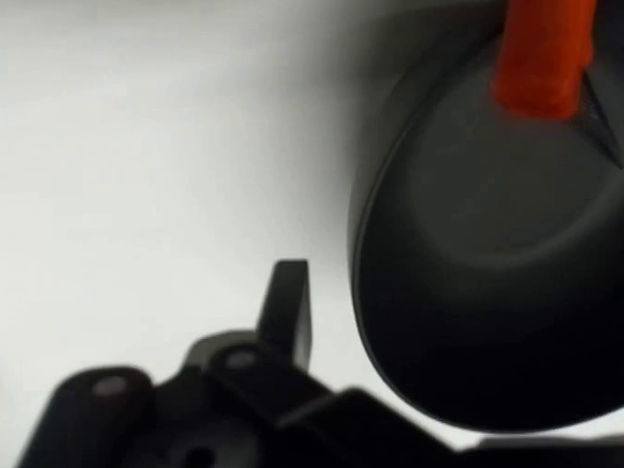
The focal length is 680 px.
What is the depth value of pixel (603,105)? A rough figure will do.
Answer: 23 cm
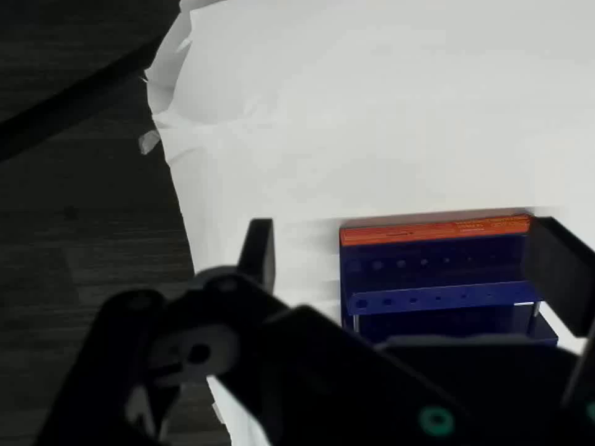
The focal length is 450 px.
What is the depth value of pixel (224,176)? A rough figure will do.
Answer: 37 cm
